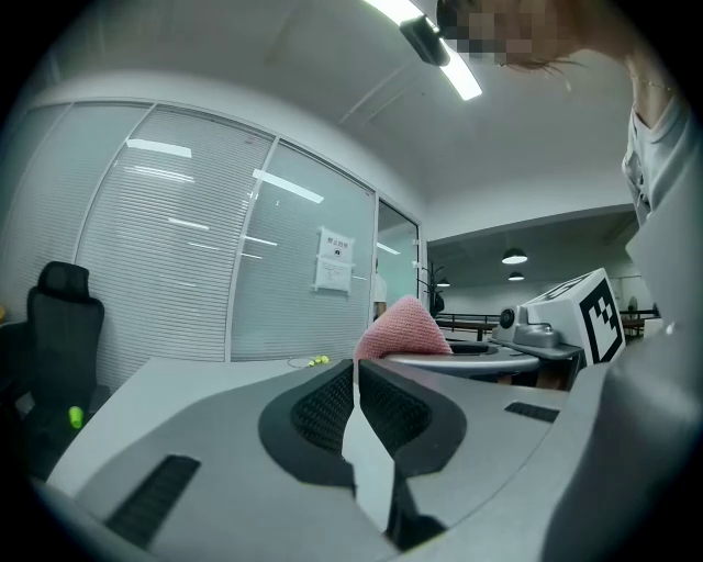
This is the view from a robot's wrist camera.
- Figure out whether the surface at 471,290 or the surface at 415,270 is nearer the camera.
- the surface at 415,270
- The surface at 314,288 is how far from the camera (mm)?
- roughly 1144 mm
- How far apart are the surface at 388,249 and the surface at 271,314 in real space, point to point (mm)?
- roughly 1342 mm
- How far do you reckon the surface at 471,290 is from the surface at 314,288 (mm)?
- roughly 3810 mm
- How far from the camera would you say the surface at 271,314 is (mm)?
- roughly 952 mm
- So is the surface at 283,384 further from the camera than 30 mm, would you say? Write 1 for yes and 0 for no.
- 1
- Depth to the surface at 267,141, please. Report lengths in mm.
- roughly 928 mm
- is the camera less than 800 mm away from the surface at 388,249
Write 1 for yes and 0 for no.
- 0
